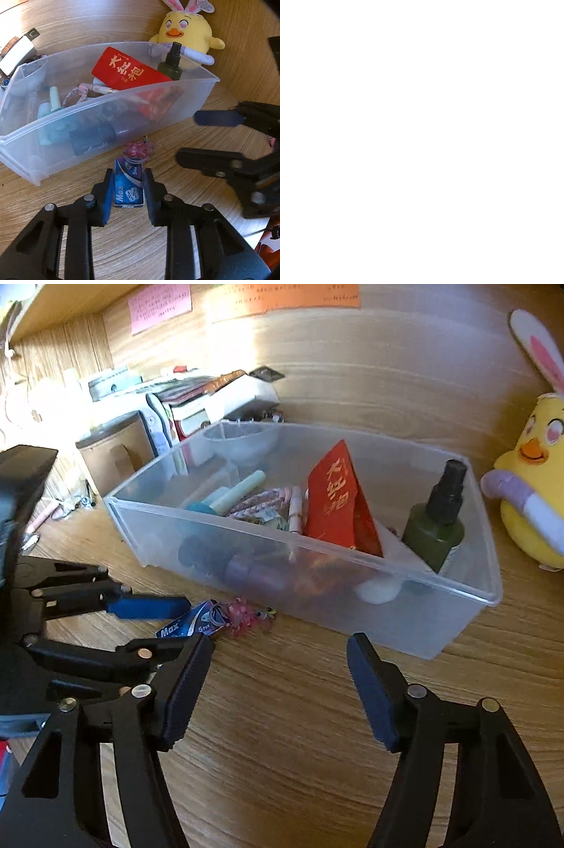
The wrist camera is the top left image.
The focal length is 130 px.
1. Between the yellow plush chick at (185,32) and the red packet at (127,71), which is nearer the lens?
red packet
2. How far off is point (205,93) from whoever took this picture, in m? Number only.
0.164
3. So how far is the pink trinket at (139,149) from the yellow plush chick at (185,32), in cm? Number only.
28.7
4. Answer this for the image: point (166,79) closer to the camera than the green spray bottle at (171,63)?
yes
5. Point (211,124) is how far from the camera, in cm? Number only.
13.7
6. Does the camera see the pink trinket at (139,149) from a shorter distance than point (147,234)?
no
